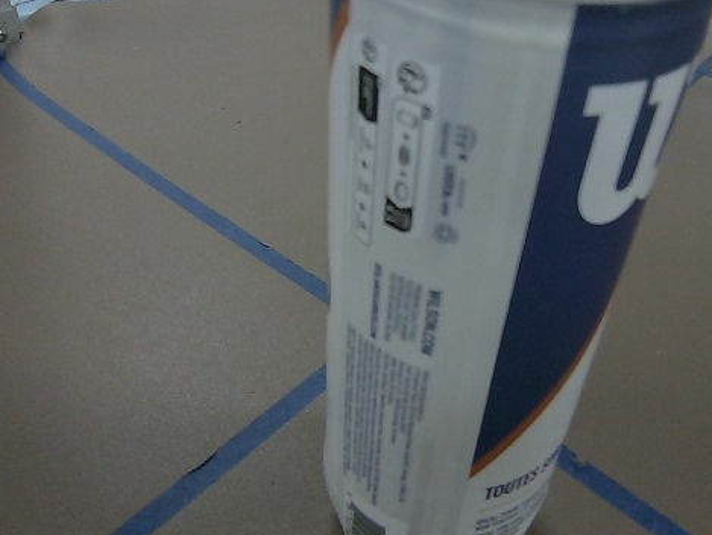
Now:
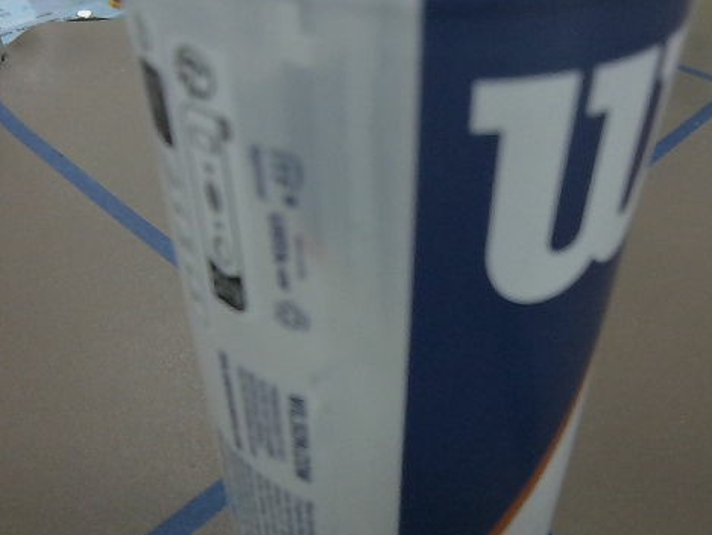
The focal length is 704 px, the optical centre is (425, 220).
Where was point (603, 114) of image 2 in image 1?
[656, 104]
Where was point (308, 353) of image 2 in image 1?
[452, 259]
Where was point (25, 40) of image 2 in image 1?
[37, 19]
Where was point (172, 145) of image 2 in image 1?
[375, 121]
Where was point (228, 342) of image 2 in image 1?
[386, 256]
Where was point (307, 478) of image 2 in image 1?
[429, 352]
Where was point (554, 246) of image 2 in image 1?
[618, 187]
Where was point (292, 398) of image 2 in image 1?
[431, 292]
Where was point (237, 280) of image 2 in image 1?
[409, 210]
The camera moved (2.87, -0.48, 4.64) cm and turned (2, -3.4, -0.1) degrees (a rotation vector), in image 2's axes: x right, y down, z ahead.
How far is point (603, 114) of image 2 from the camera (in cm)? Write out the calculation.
In image 1: (656, 104)
Lens distortion: small
With the camera's turn undone = (656, 104) rotated by (-2, 3.4, 0.1) degrees = (702, 127)
Shift in x = 702 - 603 = 99 px
Pixels from centre = 702 - 425 = 277 px
Depth = (focal length * move right - pixels from centre * move ahead) / shift = (704 * 2.87 - 277 * 4.64) / 99 = (2020.48 - 1285.28) / 99 = 735.2 / 99 = 7.4 cm
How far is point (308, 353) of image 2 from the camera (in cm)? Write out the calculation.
In image 1: (452, 259)
Lens distortion: small
With the camera's turn undone = (452, 259) rotated by (-2, 3.4, 0.1) degrees = (494, 284)
Shift in x = 494 - 308 = 186 px
Pixels from centre = 494 - 425 = 69 px
Depth = (focal length * move right - pixels from centre * move ahead) / shift = (704 * 2.87 - 69 * 4.64) / 186 = (2020.48 - 320.16) / 186 = 1700.32 / 186 = 9.1 cm
